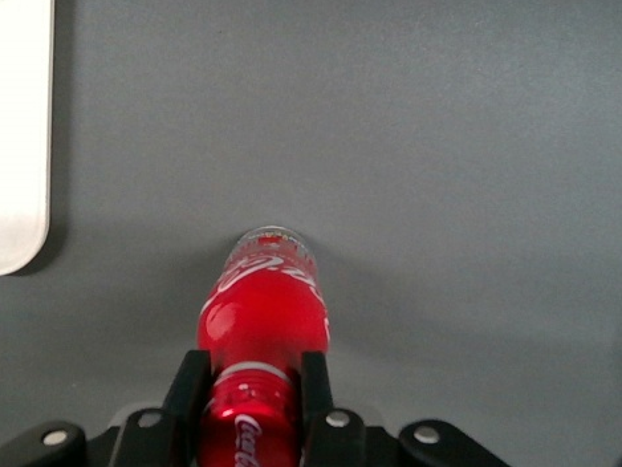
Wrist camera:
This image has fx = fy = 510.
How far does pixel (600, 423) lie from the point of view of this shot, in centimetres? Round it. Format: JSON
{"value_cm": 34}

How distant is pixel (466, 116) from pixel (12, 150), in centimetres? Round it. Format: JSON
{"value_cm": 27}

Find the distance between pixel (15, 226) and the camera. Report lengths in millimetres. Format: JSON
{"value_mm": 294}

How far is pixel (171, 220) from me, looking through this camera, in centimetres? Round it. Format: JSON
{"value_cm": 30}

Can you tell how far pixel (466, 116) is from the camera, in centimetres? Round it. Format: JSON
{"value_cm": 30}

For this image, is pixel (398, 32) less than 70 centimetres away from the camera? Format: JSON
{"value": true}

